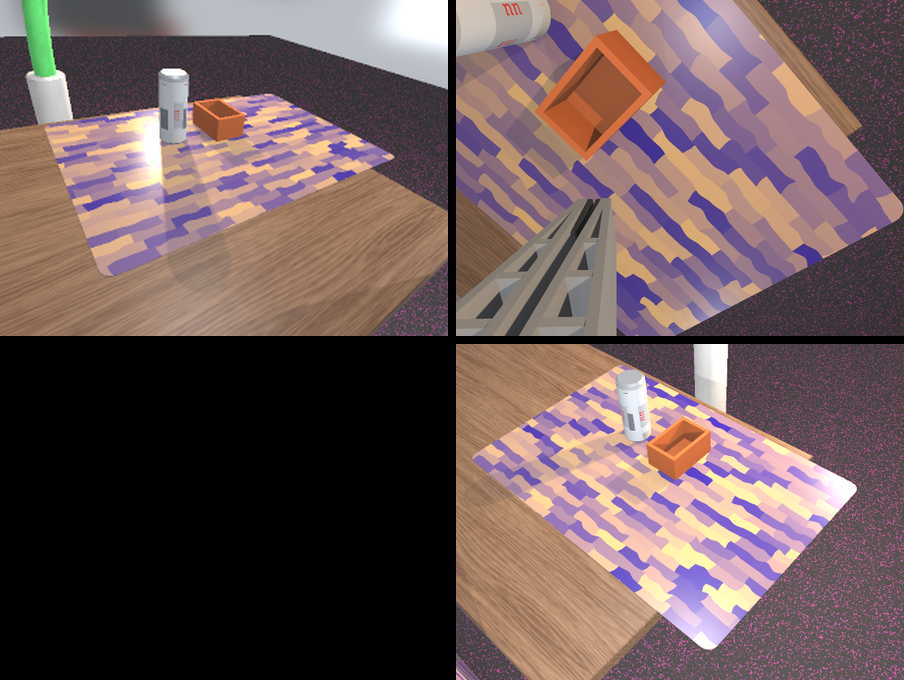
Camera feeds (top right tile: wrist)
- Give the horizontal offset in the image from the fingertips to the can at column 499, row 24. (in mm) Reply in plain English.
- Measured sideways from the fingers, the position of the can at column 499, row 24 is 118 mm to the left.
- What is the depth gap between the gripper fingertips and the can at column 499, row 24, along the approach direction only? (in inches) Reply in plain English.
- Measured along the approach axis, the fingertips are short of the can at column 499, row 24 by 8.2 in.
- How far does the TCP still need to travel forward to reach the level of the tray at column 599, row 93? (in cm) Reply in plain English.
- Along where the gripper points, the separation between its tips and the tray at column 599, row 93 is 28.3 cm.
